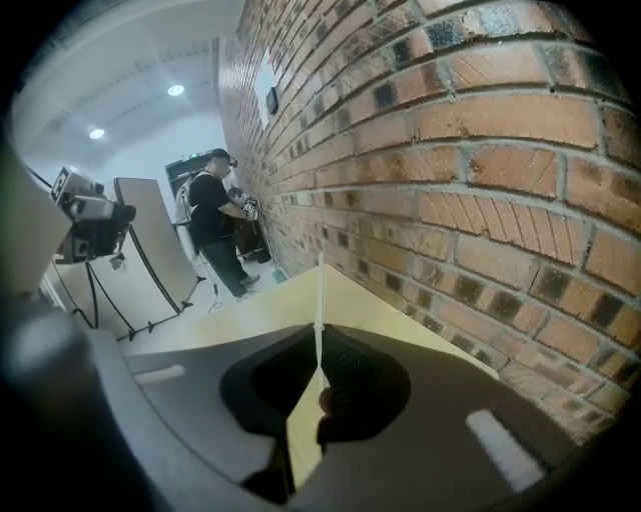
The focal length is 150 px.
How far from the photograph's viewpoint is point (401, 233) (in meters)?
0.261

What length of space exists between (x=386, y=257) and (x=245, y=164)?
190.9 centimetres

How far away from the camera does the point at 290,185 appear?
61.7 centimetres

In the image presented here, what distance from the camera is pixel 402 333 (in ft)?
0.937

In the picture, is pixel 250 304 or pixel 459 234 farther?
pixel 250 304

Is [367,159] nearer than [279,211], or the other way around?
[367,159]

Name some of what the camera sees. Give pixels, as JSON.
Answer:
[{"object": "card", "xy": [321, 301]}]

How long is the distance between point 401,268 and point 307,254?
53.3 cm

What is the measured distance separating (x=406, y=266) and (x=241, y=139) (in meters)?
1.865

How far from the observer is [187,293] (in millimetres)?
1840

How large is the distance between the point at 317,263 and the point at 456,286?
0.556 metres

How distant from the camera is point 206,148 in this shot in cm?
398.9

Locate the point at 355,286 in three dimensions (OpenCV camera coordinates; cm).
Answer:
(10.4, 11.0, 45.4)

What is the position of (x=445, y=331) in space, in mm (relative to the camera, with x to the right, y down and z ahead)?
(248, 162, 231)

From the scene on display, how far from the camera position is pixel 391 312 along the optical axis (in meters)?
0.341

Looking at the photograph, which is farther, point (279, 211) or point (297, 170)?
point (279, 211)

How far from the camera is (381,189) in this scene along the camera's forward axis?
26.2 cm

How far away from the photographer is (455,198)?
158mm
